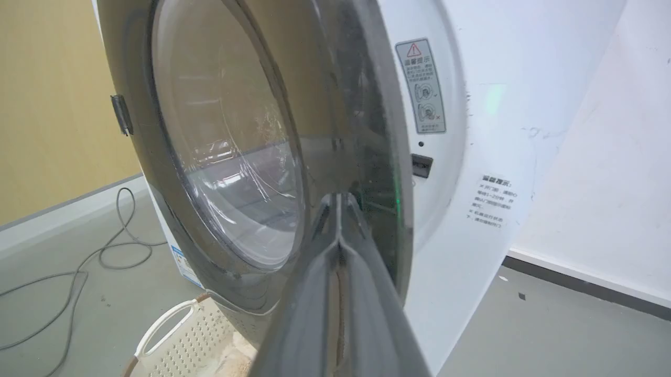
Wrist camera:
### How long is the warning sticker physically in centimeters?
I make the warning sticker about 8.2 centimetres.

